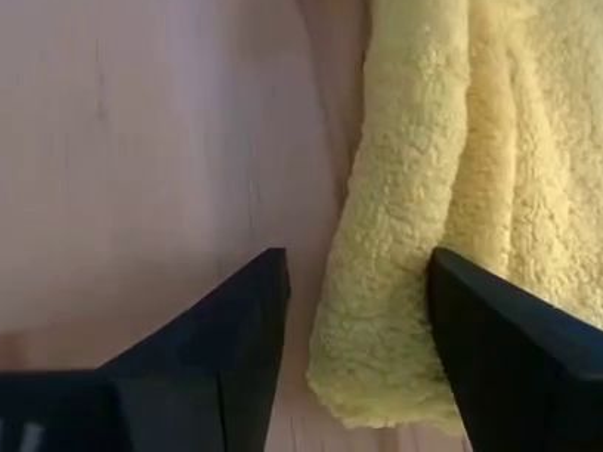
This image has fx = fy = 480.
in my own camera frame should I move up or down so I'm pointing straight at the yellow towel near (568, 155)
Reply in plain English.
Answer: Should be up.
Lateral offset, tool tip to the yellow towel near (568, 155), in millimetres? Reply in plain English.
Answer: Looks like 56 mm to the right.
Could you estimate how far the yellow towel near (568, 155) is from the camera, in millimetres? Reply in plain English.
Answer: The depth is 125 mm.
